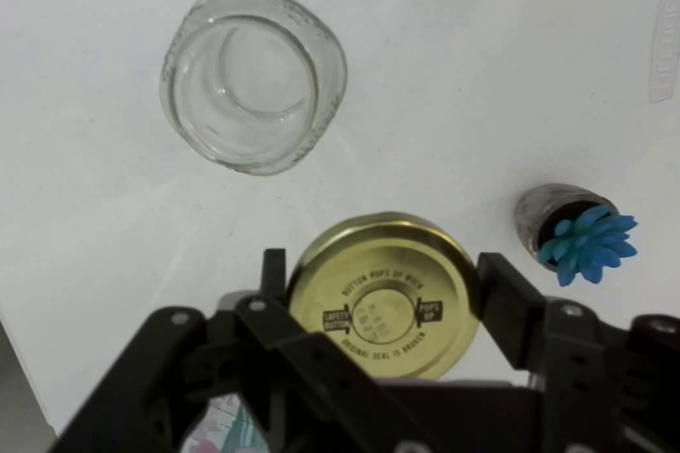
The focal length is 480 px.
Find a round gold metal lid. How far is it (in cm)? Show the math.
Pixel: (381, 285)
Endpoints: (316, 239), (467, 347)
Size in pixels = √((467 - 316)² + (347 - 239)²) = 186 px
Physical size ≈ 6.2 cm
Distance = focal length · physical size / size in pixels = 480 · 6.2 / 186 = 16.0 cm
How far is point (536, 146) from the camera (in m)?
0.368
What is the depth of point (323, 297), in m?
0.148
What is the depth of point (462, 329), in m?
0.155
